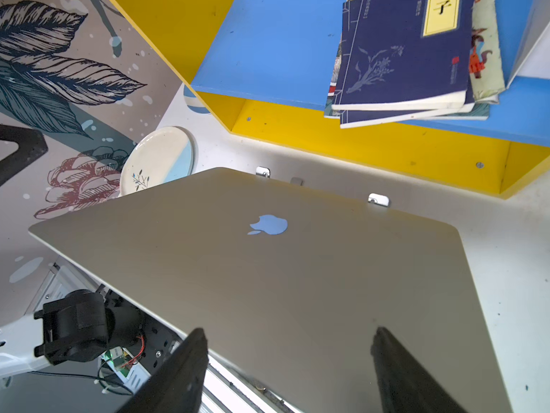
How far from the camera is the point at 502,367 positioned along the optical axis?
277mm

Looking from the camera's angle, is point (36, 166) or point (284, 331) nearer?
point (284, 331)

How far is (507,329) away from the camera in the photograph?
284 mm

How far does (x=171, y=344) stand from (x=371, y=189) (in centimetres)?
43.1

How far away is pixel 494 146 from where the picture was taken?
13.17 inches

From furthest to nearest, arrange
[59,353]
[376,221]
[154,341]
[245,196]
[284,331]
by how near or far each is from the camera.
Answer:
1. [154,341]
2. [59,353]
3. [245,196]
4. [376,221]
5. [284,331]

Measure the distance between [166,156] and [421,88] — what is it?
0.546m

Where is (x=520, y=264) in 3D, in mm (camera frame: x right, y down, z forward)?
(324, 72, 296)

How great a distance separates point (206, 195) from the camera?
266 millimetres

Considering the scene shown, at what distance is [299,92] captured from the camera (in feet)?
1.083

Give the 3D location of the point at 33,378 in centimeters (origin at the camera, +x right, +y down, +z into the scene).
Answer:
(-50.3, 33.5, 53.8)

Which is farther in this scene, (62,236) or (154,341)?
(154,341)

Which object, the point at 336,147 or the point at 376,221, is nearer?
the point at 376,221

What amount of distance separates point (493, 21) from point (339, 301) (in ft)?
1.081

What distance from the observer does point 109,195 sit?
2.235 ft

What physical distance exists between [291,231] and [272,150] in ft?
1.040

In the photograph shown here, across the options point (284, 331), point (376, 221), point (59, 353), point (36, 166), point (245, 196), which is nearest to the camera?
point (284, 331)

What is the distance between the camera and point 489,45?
0.785 ft

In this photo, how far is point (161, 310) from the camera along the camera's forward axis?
0.423 feet

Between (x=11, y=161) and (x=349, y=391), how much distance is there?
0.247 meters

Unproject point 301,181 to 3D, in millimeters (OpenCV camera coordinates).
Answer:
(52, -43, 447)

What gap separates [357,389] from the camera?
3.75 inches

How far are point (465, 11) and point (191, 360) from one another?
35.5cm
